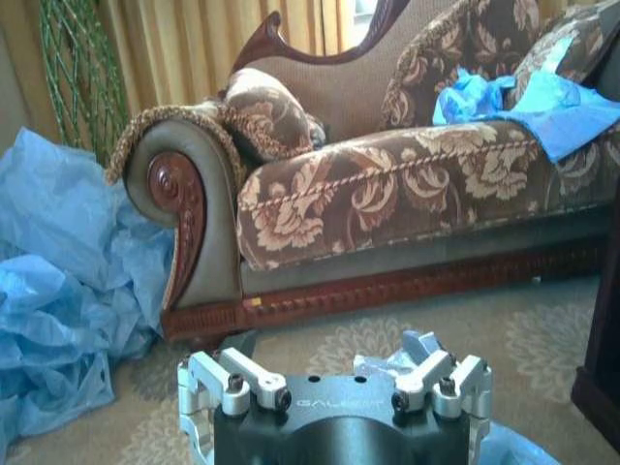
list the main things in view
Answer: sofa, cushions, blue plastic sheets, curtain, patterned carpet, green woven stalks, gripper
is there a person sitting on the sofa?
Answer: no, nobody there
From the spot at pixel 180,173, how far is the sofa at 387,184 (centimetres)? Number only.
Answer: 59.4
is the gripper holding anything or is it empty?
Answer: looks empty
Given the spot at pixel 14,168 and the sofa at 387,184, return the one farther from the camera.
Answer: spot at pixel 14,168
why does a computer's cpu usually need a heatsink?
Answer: It carries heat away from the chip so it doesn't overheat and slow down or shut off.
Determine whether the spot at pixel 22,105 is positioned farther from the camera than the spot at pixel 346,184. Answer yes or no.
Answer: Yes.
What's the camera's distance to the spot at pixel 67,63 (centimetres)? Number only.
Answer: 154.9
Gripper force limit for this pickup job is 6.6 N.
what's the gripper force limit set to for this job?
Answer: 6.6 N
